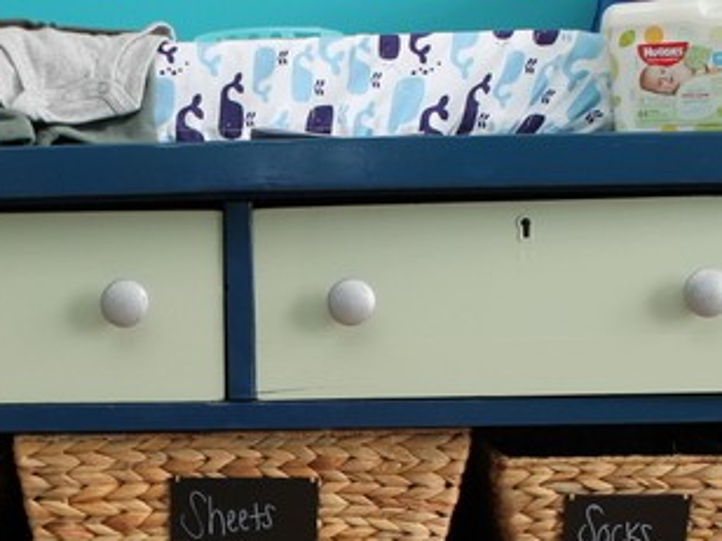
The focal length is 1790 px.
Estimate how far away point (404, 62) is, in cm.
172.0
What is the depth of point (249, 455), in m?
1.593
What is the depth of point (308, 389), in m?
1.559
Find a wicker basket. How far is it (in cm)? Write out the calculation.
Location: (134, 530)
Edge pixels: (31, 521), (453, 507)
Size in the image = sqrt((453 - 31)**2 + (521 - 507)**2) = 422 px
Real size ~ 37.8 cm
Distance = focal length * real size / size in the image = 1790 * 37.8 / 422 = 160.3 cm
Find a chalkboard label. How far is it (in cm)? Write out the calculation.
Location: (244, 521)
Edge pixels: (169, 518), (317, 521)
Size in the image = sqrt((317 - 169)**2 + (521 - 518)**2) = 148 px
Real size ~ 13.2 cm
Distance = focal length * real size / size in the image = 1790 * 13.2 / 148 = 159.6 cm
